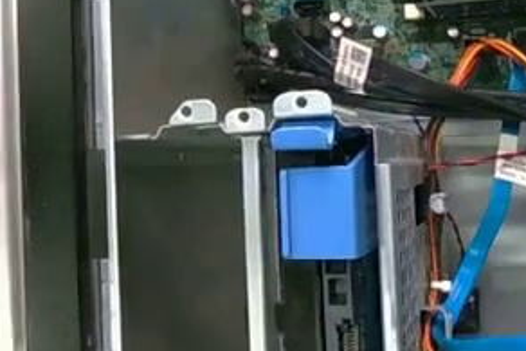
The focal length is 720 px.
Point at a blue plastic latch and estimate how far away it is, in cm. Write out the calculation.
Pixel: (326, 202)
Opposite edges: (279, 207), (373, 202)
Span in the image = sqrt((373 - 279)**2 + (207 - 202)**2) = 94 px
Physical span ~ 2.7 cm
Distance from the camera = focal length * physical span / span in the image = 720 * 2.7 / 94 = 20.7 cm
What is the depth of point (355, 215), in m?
0.204
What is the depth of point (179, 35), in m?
0.281
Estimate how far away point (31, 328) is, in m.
0.206
